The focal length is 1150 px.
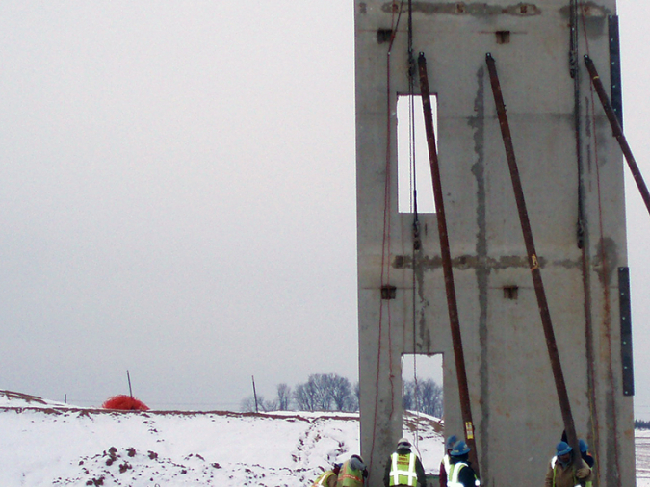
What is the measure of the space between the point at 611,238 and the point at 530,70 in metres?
3.20

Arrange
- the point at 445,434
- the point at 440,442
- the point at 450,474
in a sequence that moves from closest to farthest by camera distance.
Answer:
1. the point at 450,474
2. the point at 445,434
3. the point at 440,442

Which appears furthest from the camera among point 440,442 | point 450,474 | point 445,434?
point 440,442

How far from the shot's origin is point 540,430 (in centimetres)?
1847

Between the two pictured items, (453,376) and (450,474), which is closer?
(450,474)

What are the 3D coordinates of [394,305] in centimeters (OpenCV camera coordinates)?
(114, 102, 1884)

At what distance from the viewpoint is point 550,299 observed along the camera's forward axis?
743 inches

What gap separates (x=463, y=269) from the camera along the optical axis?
1894cm

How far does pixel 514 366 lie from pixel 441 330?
1344mm

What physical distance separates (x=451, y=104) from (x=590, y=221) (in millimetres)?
3088

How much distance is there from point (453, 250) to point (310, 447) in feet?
41.3

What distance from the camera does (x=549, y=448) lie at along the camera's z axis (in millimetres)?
18442

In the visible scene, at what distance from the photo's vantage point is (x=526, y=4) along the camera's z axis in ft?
64.4

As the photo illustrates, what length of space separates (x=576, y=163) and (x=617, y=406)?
418 cm

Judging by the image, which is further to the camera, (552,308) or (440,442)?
(440,442)

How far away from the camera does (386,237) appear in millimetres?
18981

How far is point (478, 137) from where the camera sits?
63.2ft

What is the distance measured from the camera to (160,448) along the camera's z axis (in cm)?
2918

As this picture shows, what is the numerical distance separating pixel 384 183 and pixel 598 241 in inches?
147

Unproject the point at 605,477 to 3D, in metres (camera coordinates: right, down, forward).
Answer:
(4.61, 3.87, 18.44)

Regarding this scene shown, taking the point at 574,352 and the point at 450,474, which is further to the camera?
the point at 574,352

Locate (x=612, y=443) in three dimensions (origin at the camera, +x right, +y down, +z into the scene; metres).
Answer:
(4.77, 3.32, 18.55)

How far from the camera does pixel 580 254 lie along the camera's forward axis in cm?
1896
